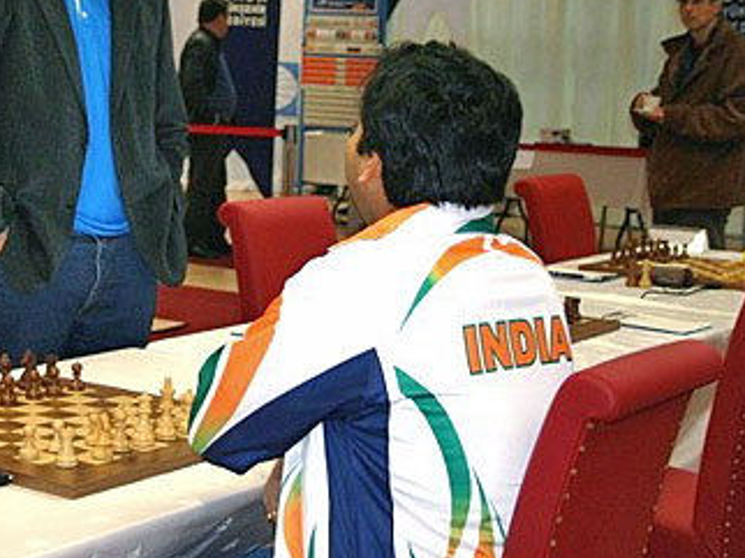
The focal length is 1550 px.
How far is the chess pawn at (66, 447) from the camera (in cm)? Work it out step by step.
Edges: (66, 426), (66, 468)
True size ≈ 5.1 cm
Apparent size = 468 - 426 = 42 px
Distance = focal length · true size / apparent size = 1550 · 5.1 / 42 = 188.2 cm
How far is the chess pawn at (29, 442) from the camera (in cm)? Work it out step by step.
Edges: (34, 425), (27, 460)
True size ≈ 4.4 cm
Apparent size = √((34 - 27)² + (460 - 425)²) = 36 px
Distance = focal length · true size / apparent size = 1550 · 4.4 / 36 = 189.4 cm
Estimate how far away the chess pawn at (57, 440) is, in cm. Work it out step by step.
Edges: (59, 420), (54, 455)
True size ≈ 4.4 cm
Apparent size = √((59 - 54)² + (455 - 420)²) = 35 px
Distance = focal length · true size / apparent size = 1550 · 4.4 / 35 = 194.9 cm
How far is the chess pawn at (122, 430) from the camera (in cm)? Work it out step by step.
Edges: (119, 407), (122, 454)
True size ≈ 5.9 cm
Apparent size = √((122 - 119)² + (454 - 407)²) = 47 px
Distance = focal length · true size / apparent size = 1550 · 5.9 / 47 = 194.6 cm
